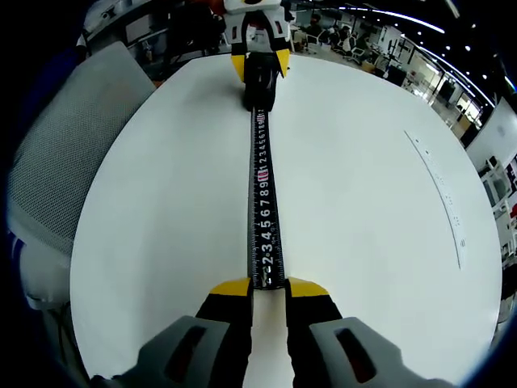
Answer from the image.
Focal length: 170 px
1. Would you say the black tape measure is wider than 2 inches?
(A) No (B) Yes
A
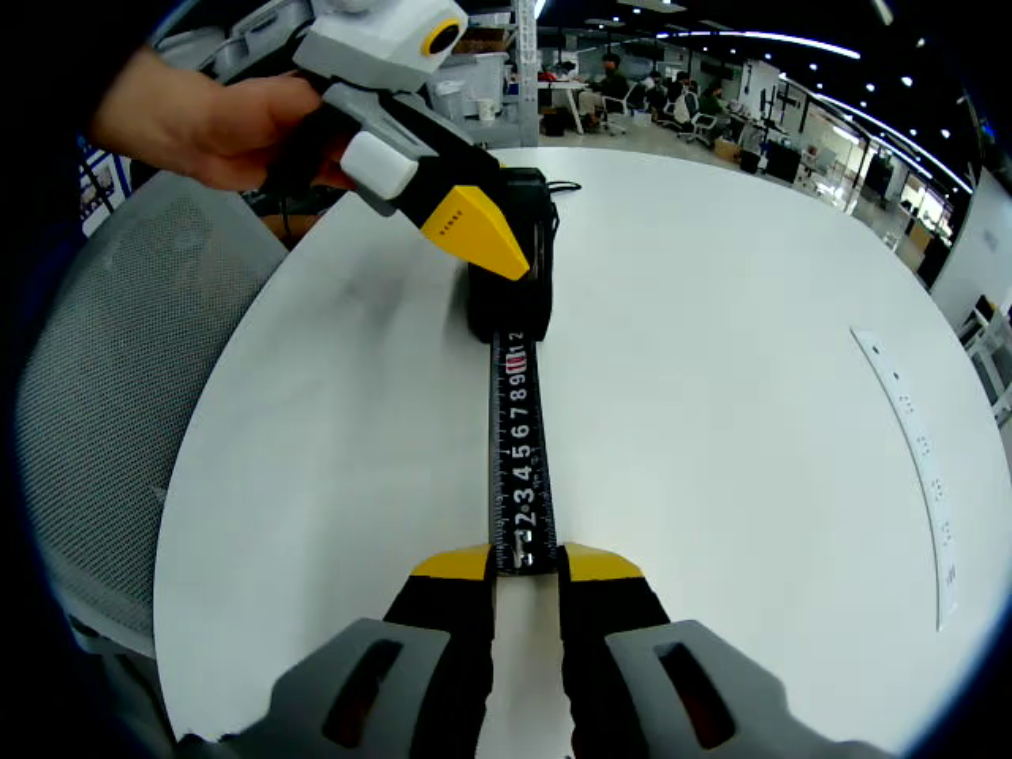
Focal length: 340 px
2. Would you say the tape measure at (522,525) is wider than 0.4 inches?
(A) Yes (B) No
A
